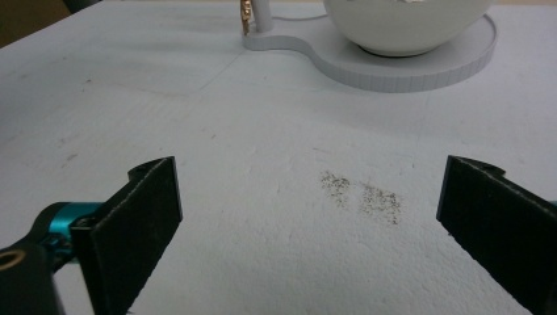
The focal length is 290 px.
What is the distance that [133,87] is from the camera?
1.033 ft

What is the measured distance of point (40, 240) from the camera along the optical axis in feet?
0.215

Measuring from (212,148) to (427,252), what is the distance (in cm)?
16.0

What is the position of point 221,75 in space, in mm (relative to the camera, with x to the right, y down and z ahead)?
(-60, -86, 299)

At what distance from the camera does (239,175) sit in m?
0.199

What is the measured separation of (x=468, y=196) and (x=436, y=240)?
80mm

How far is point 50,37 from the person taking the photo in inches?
19.38

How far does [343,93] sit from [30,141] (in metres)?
0.299

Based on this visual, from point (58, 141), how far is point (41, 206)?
8.3 centimetres

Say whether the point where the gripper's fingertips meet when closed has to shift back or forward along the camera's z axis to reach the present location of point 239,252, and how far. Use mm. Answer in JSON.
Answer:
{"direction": "forward", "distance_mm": 47}

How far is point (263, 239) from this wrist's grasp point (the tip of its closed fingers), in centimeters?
6.7

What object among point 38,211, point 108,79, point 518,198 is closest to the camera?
point 518,198

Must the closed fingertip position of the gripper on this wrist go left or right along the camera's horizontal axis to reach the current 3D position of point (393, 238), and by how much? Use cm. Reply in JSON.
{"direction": "right", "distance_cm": 5.2}

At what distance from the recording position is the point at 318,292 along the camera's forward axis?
0.455 feet

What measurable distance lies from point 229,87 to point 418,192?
0.639 ft

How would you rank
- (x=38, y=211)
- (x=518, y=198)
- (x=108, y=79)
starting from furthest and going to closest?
(x=108, y=79) → (x=38, y=211) → (x=518, y=198)

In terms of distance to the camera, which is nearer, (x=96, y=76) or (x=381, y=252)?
(x=381, y=252)

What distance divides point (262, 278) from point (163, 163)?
0.293ft

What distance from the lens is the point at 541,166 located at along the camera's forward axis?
0.165m

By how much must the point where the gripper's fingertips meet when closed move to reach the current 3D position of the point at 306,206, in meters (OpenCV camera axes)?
(0.008, 0.024, 0.061)

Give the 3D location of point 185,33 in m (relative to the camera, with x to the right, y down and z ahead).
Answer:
(-0.129, -0.173, 0.399)

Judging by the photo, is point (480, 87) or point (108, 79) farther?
point (108, 79)

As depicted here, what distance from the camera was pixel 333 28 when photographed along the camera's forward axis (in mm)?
301

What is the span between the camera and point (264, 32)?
1.062 ft

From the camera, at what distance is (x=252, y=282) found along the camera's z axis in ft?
0.481

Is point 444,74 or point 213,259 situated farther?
point 444,74

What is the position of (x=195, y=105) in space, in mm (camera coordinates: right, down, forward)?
(-78, -48, 269)
